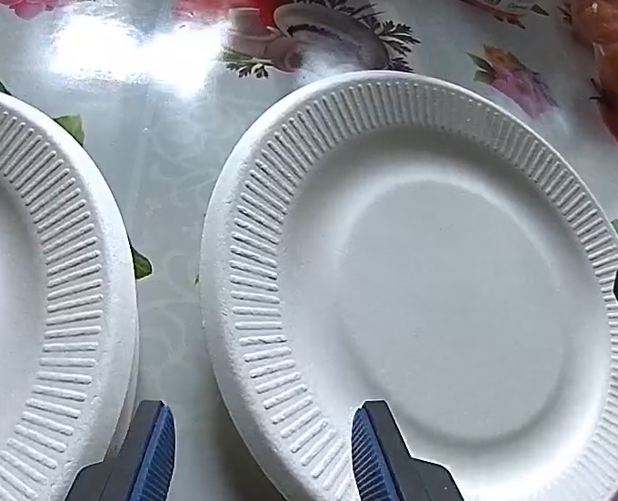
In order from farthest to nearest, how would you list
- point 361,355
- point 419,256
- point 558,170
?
point 558,170 → point 419,256 → point 361,355

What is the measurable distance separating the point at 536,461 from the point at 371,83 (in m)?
0.14

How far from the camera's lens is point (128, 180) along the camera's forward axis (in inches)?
6.92

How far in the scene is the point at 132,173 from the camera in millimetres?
178

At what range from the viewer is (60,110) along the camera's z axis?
183mm

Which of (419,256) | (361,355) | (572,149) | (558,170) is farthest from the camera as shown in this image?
(572,149)

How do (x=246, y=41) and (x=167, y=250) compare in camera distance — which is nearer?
(x=167, y=250)

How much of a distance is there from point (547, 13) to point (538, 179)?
23.1 cm

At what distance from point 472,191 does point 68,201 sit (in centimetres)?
14.3

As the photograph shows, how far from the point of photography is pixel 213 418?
0.473ft

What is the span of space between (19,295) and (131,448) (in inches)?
2.64

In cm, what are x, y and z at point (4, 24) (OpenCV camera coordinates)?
(-12.8, -10.0, 20.0)

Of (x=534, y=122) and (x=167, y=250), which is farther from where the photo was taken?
(x=534, y=122)

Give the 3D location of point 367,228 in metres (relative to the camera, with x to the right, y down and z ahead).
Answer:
(0.019, -0.007, 0.182)

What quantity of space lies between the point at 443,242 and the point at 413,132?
4.4 cm

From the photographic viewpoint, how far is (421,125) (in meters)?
0.20

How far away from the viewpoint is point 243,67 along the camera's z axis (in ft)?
0.73

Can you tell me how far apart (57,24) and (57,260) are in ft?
0.42

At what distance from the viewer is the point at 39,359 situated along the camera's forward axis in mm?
124

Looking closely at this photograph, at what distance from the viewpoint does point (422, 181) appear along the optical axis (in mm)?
199

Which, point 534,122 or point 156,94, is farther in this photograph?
point 534,122

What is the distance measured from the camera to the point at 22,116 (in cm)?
15.1

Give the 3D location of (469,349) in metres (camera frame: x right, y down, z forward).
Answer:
(0.053, 0.032, 0.176)
